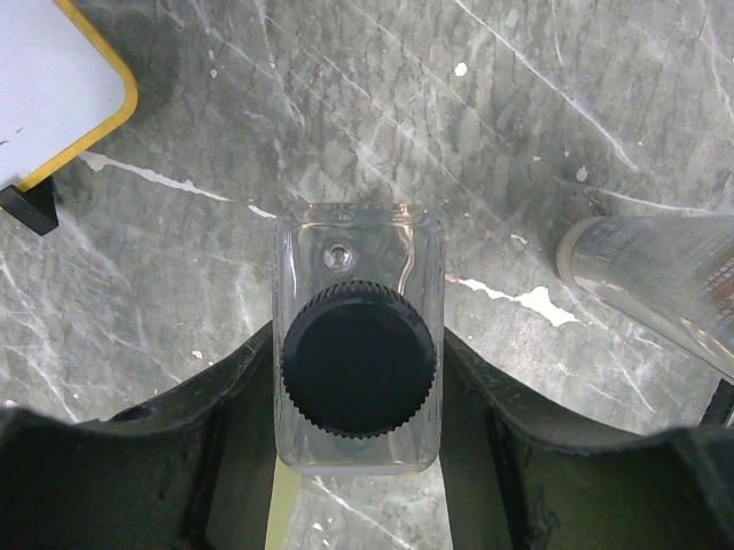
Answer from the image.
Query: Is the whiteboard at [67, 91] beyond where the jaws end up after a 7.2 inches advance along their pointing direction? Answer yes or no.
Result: No
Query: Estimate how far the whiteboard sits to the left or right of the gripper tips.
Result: Should be 6.3 inches left.
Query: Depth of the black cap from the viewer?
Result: I'd say 4.1 inches.
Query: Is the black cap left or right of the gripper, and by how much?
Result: 0.1 inches left to line up with the black cap.
